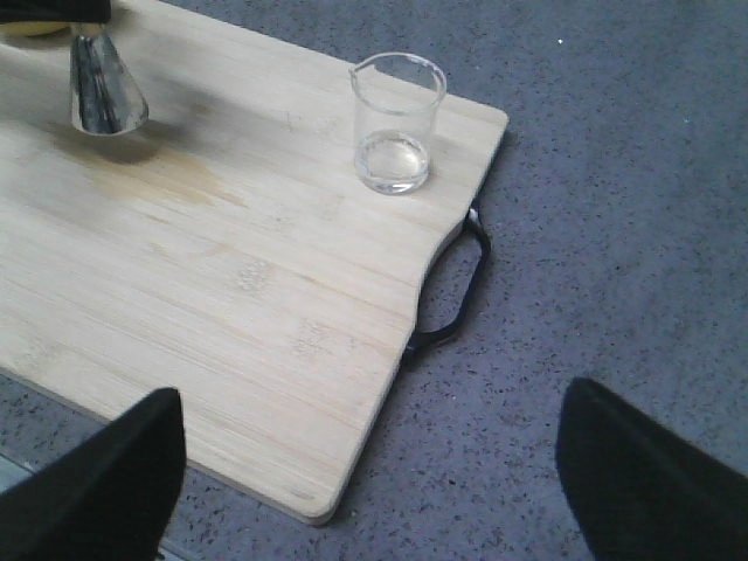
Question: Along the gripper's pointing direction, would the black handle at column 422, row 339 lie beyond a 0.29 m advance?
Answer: No

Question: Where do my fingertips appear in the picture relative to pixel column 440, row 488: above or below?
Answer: Above

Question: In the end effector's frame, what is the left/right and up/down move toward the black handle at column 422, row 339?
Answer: Right 0.023 m, down 0.059 m

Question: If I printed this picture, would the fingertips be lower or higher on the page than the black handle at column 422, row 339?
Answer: Lower

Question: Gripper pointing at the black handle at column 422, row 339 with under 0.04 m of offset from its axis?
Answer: No

